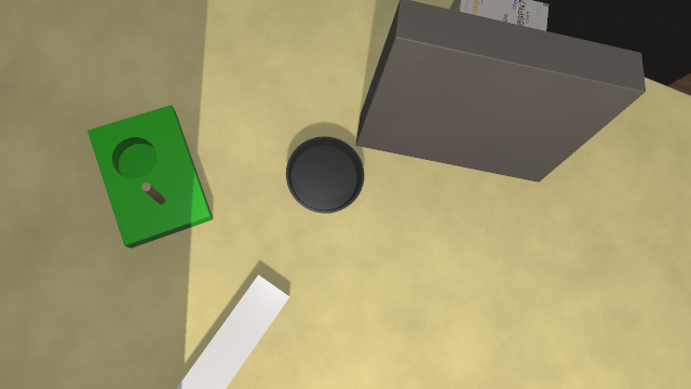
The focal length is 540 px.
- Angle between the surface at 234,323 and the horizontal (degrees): 0
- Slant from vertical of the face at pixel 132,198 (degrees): 90
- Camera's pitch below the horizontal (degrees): 77
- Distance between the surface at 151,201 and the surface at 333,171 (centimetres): 13
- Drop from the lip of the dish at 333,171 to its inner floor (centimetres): 1
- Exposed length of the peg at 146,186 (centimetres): 5
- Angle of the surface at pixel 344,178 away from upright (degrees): 90
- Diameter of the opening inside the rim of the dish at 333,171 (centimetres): 6
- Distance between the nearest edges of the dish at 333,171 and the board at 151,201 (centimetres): 6
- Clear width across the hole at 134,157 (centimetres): 3
